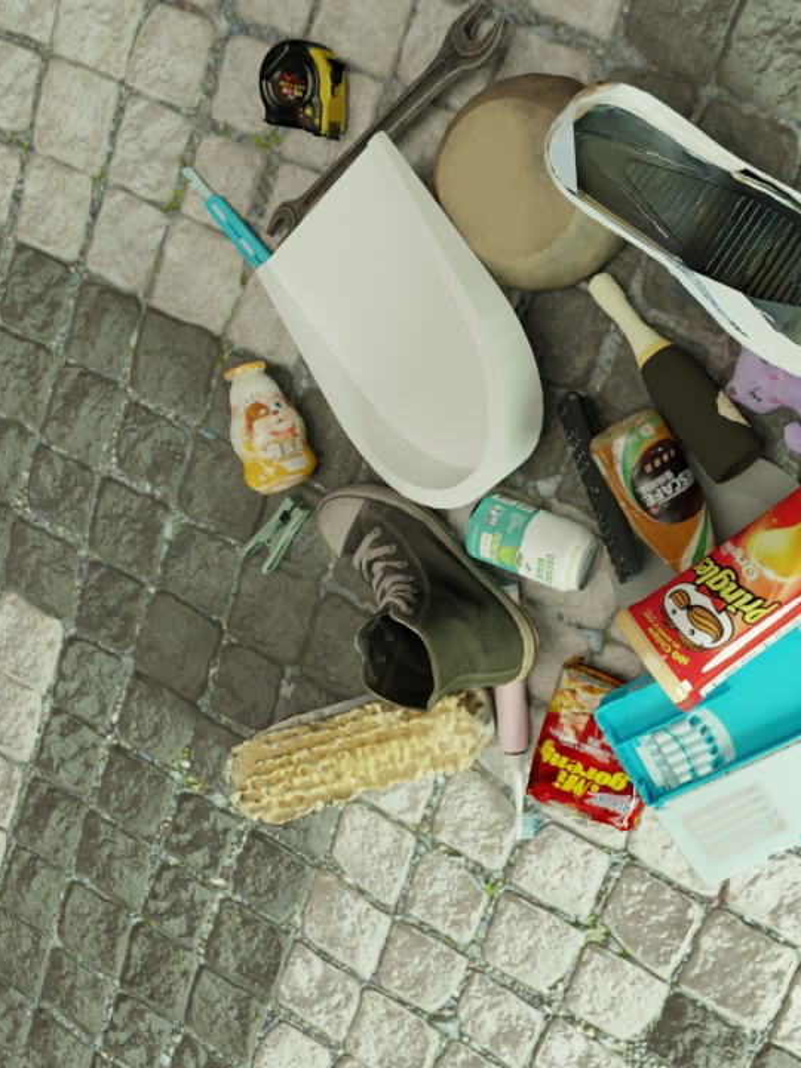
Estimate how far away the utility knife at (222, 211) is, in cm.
115.8
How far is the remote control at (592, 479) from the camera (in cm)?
104.7
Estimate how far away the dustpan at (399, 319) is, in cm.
105.5
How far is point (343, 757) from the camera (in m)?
1.152
